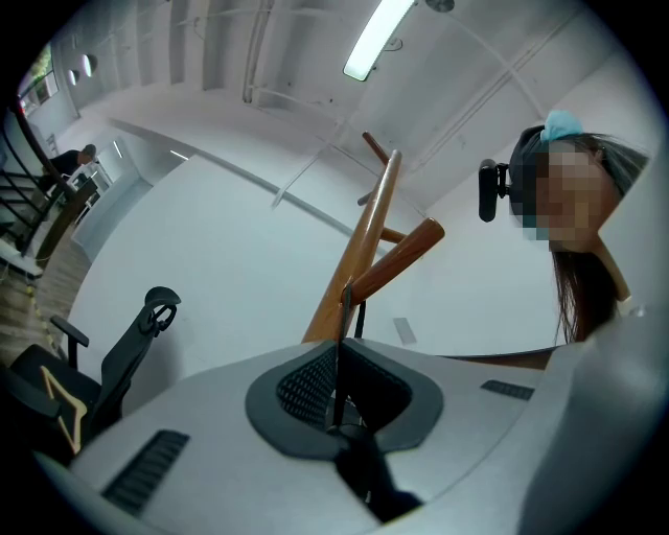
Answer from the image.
Query: Compute the depth of the spot at (222,190) in camera coordinates. (in centimetres)
Result: 96.7 centimeters.
Query: Which is closest to the camera between the spot at (473,327) and the spot at (416,210)?
Result: The spot at (473,327).
Query: Of the spot at (315,179) and the spot at (379,215), which is a longer way from the camera?
Result: The spot at (315,179).
Query: I'd like to know the distance between the spot at (416,210) and the spot at (406,332). (in centimetres)
Result: 139.2 centimeters.
